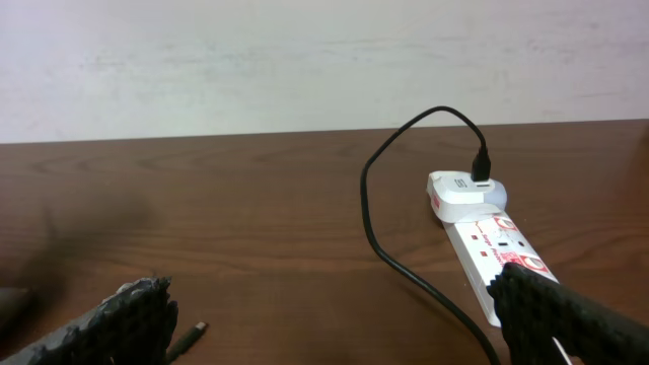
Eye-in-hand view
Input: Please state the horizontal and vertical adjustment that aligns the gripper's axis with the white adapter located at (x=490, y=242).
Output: right 5.9 in / down 4.0 in
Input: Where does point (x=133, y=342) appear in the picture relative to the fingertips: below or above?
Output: below
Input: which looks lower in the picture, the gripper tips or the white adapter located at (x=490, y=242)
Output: the gripper tips
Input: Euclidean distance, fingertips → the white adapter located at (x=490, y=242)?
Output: 9.9 in
